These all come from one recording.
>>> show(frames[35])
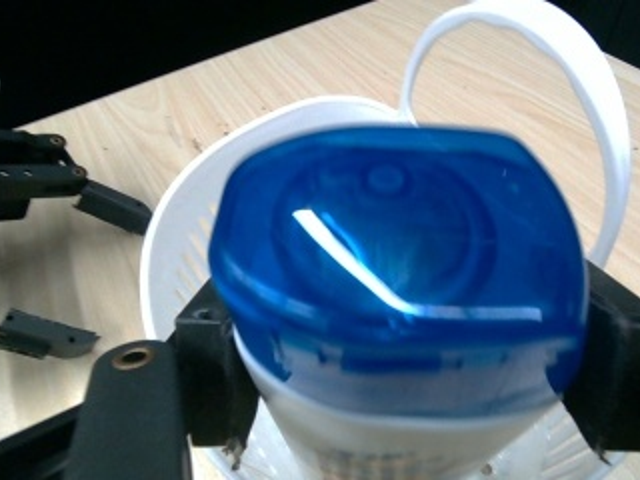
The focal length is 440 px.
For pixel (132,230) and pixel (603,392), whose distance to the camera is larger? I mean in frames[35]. Pixel (132,230).
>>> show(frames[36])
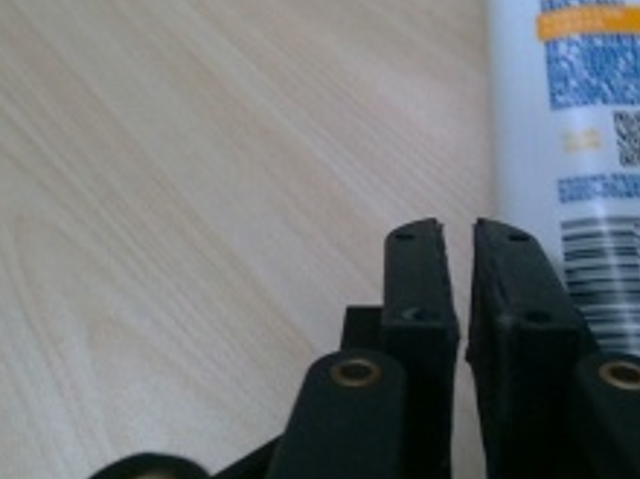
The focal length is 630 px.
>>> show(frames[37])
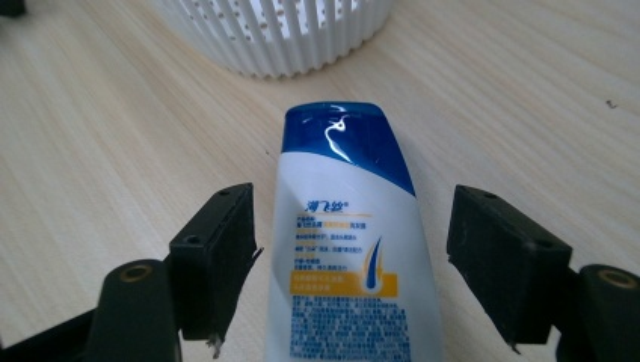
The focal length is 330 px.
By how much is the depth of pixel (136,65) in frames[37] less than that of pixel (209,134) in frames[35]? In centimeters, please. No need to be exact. 16 cm.
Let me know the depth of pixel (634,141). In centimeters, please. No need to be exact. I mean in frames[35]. 28 cm.
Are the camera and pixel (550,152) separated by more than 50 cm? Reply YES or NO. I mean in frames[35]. NO.
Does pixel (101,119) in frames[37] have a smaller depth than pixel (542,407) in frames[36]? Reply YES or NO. NO.
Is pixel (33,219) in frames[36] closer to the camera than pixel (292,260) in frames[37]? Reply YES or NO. NO.
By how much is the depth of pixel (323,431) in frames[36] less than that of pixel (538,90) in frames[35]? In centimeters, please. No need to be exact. 27 cm.
